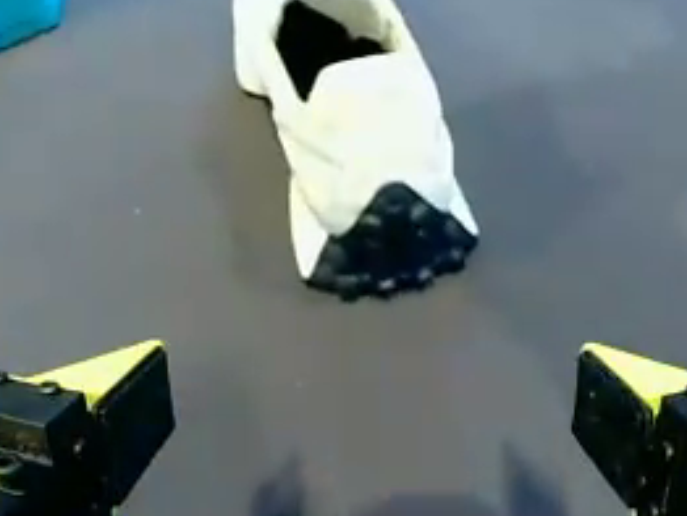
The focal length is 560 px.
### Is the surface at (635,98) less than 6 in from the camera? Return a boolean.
false

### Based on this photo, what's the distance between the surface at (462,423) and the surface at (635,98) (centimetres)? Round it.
24 cm

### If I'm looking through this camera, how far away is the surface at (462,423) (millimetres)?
236 mm

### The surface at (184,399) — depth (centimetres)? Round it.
26 cm

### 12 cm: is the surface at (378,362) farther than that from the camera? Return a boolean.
true

